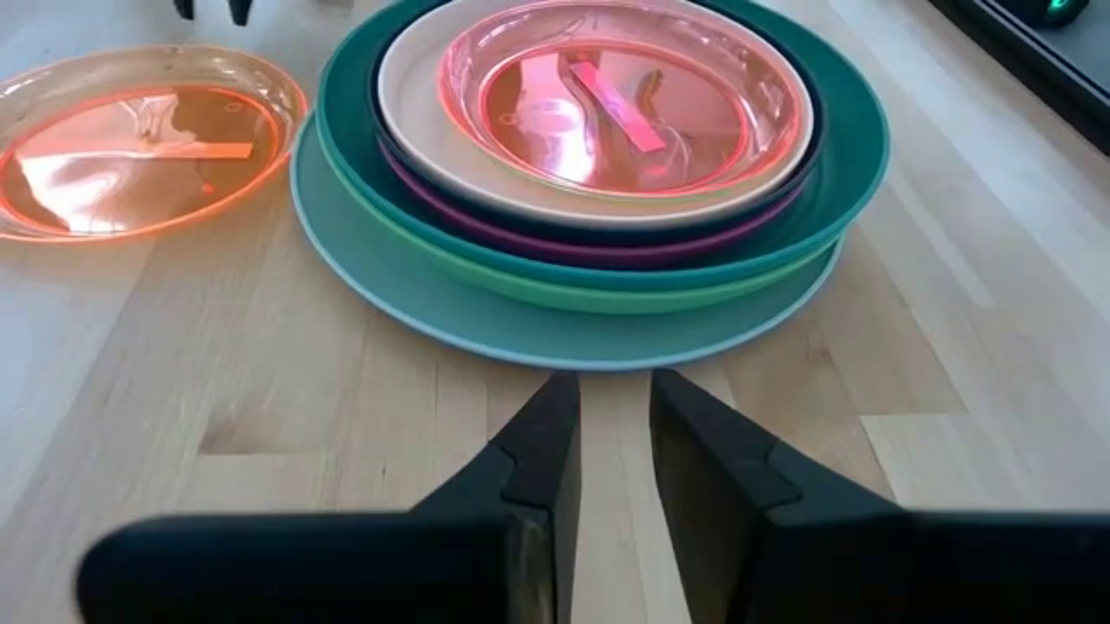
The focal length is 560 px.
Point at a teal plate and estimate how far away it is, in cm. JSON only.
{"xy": [517, 331], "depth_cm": 20.4}
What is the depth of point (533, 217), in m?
0.190
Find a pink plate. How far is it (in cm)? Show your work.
Location: (633, 101)
Edge pixels: (439, 92), (810, 106)
Apparent size = √((810 − 439)² + (106 − 92)²) = 371 px
Physical size ≈ 15.8 cm
Distance = focal length × physical size ÷ apparent size = 560 × 15.8 ÷ 371 = 23.8 cm
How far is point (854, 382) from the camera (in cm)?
21.9
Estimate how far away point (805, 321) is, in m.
0.237
